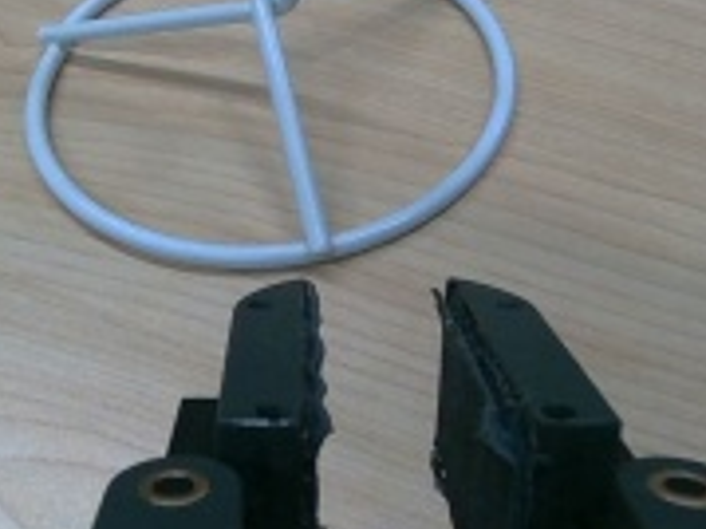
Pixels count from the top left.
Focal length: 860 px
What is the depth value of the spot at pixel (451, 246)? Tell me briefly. The depth of the spot at pixel (451, 246) is 20.5 centimeters.
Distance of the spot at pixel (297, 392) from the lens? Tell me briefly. In camera coordinates, the spot at pixel (297, 392) has a depth of 7.9 centimeters.
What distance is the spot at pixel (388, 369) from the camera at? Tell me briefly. Along the camera's viewing axis, the spot at pixel (388, 369) is 18.4 centimeters out.
